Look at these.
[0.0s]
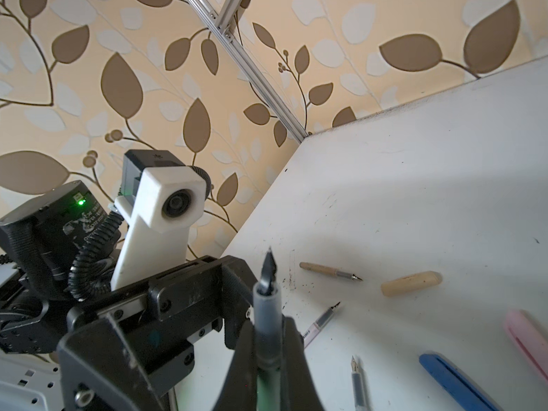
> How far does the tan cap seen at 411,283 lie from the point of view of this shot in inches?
10.5 in.
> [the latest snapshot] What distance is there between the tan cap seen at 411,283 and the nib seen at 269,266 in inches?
9.6 in.
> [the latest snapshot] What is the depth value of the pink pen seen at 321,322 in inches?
12.4 in.
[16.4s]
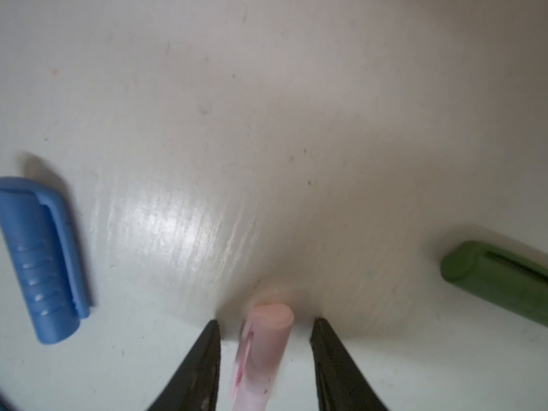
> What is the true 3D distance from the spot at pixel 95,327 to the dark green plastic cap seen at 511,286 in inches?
6.0 in.
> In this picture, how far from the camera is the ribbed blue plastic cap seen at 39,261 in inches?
3.0 in.
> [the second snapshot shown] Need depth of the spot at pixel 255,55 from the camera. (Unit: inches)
2.5 in.
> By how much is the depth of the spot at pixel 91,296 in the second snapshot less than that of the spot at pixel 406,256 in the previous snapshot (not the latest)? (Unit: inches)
8.2 in.
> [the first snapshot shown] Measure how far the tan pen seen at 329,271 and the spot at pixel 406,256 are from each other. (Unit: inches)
4.2 in.
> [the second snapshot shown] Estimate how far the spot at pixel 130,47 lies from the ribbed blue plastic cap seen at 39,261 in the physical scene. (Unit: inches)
2.8 in.
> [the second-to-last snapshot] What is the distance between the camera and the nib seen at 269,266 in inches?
3.3 in.
